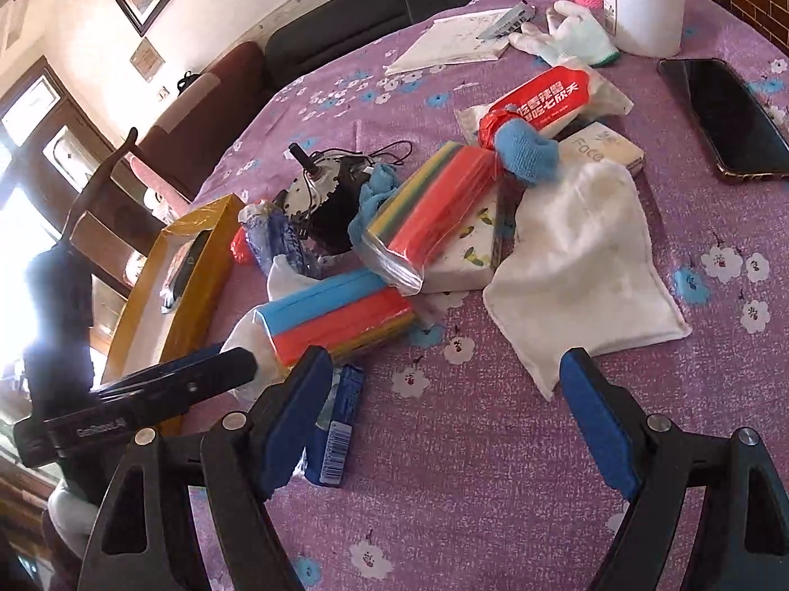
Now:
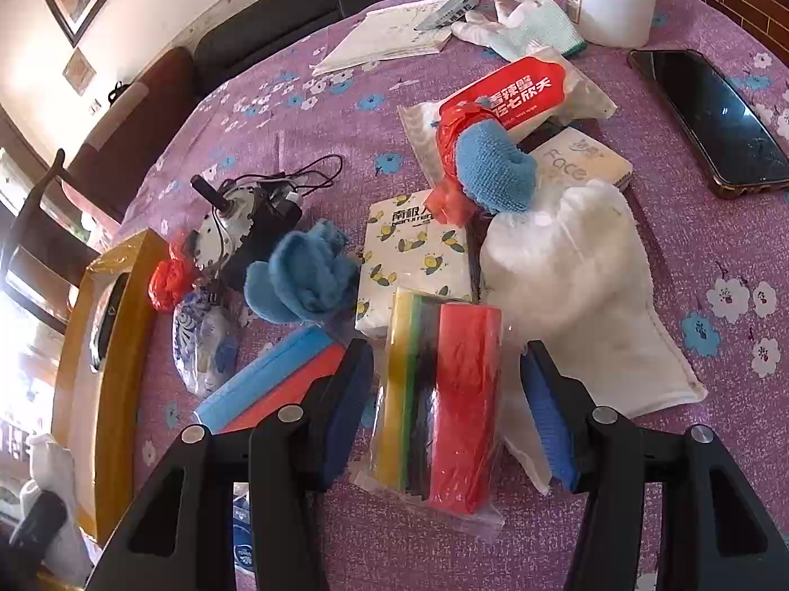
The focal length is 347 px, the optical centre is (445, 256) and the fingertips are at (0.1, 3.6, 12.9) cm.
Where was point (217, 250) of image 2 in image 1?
[306, 202]
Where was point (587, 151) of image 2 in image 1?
[606, 140]
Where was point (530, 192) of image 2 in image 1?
[554, 166]
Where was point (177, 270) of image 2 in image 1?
[265, 221]
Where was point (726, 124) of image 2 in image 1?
[736, 122]
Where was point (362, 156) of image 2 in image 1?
[429, 143]
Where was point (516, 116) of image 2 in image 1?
[551, 115]
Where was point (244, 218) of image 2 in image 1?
[330, 180]
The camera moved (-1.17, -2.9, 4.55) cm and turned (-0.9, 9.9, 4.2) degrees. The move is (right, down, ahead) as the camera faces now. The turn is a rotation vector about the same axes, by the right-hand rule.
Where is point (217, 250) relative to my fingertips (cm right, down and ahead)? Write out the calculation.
In image 1: (306, 202)
Lens distortion: large, but it mostly cancels out here
Corrected for the turn = (306, 202) rotated by (0.9, -9.9, -4.2) degrees = (226, 205)
Parallax in y = 205 − 250 = -45 px
Pixels from centre = 205 − 256 = -51 px
Depth = (focal length × move down − pixels from centre × move ahead) / parallax = (347 × (-2.9) − (-51) × 4.55) / (-45) = (-1006.3 − (-232.05)) / (-45) = -774.25 / (-45) = 17.2 cm
Right of the camera ≈ -13.4 cm
Down from the camera ≈ -0.4 cm
Offset = (right, down, depth) − fingertips = (-13.4, -0.4, 17.2) − (0.1, 3.6, 12.9) = (-13.5, -4.0, 4.3) cm
If I closed now, would that point be between the fingertips? no
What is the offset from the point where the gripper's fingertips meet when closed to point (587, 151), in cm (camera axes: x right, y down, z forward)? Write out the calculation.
In image 1: (606, 140)
Lens distortion: too large to triangulate
Depth ≈ 16.8 cm
Right of the camera ≈ 7.6 cm
Down from the camera ≈ -5.6 cm
Offset = (right, down, depth) − fingertips = (7.6, -5.6, 16.8) − (0.1, 3.6, 12.9) = (7.5, -9.2, 3.9) cm
If I closed now, would that point be between the fingertips? no
